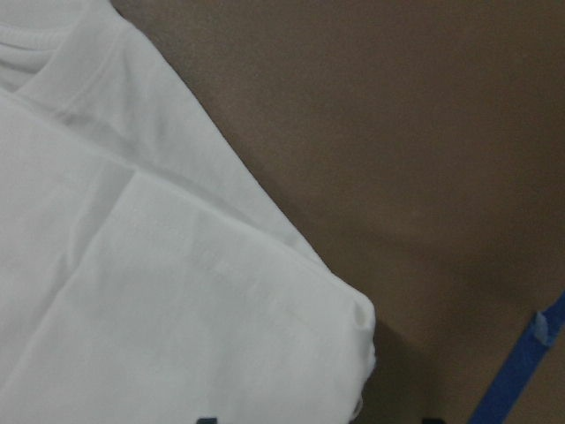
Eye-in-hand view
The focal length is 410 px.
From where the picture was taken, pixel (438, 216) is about 15.7 cm away.
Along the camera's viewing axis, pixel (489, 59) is 16.1 cm out.
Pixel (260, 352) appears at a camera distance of 15.7 cm.
